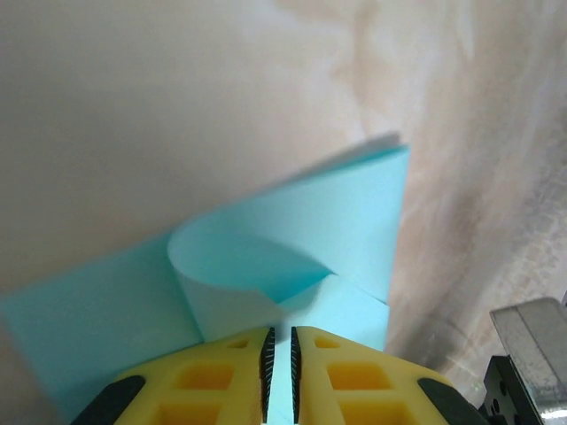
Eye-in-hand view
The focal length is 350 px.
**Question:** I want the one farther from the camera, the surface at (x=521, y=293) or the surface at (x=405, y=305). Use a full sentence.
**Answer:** Of the surface at (x=521, y=293) and the surface at (x=405, y=305), the more remote from the camera is the surface at (x=521, y=293).

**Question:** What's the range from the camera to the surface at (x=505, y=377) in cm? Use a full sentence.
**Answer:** The surface at (x=505, y=377) appears at a camera distance of 16.7 cm.

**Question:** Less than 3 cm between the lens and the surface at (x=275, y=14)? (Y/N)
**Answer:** N

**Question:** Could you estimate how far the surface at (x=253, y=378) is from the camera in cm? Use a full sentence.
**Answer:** In camera coordinates, the surface at (x=253, y=378) has a depth of 6.5 cm.

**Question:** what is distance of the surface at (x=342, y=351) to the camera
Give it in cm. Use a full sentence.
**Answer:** The surface at (x=342, y=351) lies at roughly 7.4 cm from the camera.

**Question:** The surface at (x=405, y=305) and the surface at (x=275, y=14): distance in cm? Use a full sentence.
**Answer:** A straight line from the surface at (x=405, y=305) to the surface at (x=275, y=14) would be 12.5 cm long.

